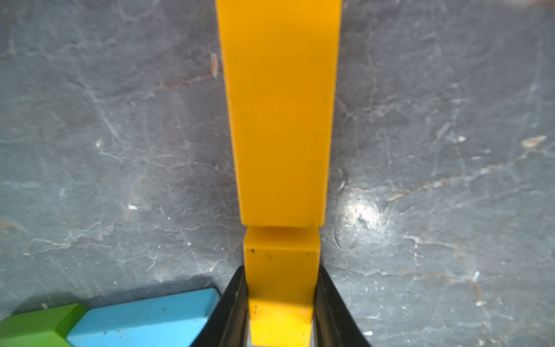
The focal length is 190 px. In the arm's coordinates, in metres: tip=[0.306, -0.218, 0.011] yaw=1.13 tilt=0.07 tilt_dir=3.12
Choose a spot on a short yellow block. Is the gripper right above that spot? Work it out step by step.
Short yellow block: pixel (280, 258)
Where the gripper would land: (280, 277)
Offset right in the picture ≈ 0.000 m
Offset up in the picture ≈ 0.023 m
Picture right, in the arm's axes = (cos(yaw), sin(yaw)) = (cos(1.13), sin(1.13)) = (0.427, 0.904)
Picture up, in the arm's axes = (-sin(yaw), cos(yaw)) = (-0.904, 0.427)
Move = offset right × picture right + offset up × picture up = 0.000 × (0.427, 0.904) + 0.023 × (-0.904, 0.427) = (-0.021, 0.010) m
New position = tip + move = (0.306, -0.218) + (-0.021, 0.010) = (0.285, -0.208) m
Distance to move = √((-0.021)² + 0.010²) = 0.023 m
Lined up (within 0.02 m)? 0.023 ≥ 0.02, so no
